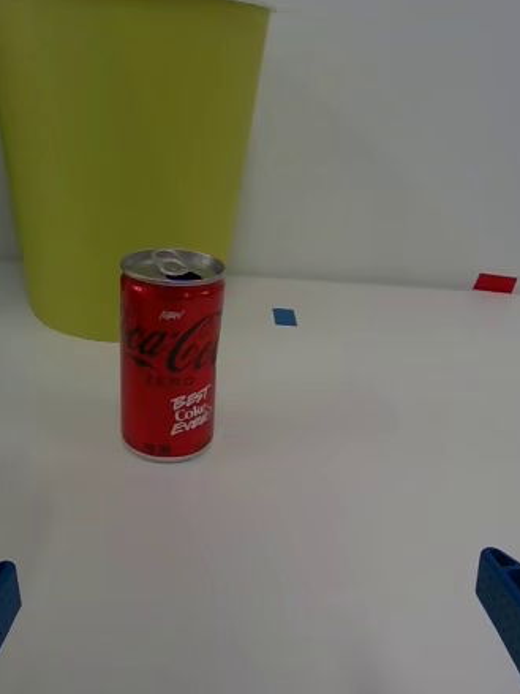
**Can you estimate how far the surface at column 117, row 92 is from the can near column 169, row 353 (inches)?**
7.1 inches.

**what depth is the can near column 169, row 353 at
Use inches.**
11.9 inches.

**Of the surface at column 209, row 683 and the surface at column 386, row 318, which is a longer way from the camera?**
The surface at column 386, row 318.

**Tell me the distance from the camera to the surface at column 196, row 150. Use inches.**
16.7 inches.

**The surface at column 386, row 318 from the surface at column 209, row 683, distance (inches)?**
15.9 inches.

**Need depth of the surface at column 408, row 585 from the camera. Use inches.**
10.7 inches.

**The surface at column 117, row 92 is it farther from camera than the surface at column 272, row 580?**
Yes.

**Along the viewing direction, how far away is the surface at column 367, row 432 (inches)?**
15.2 inches.

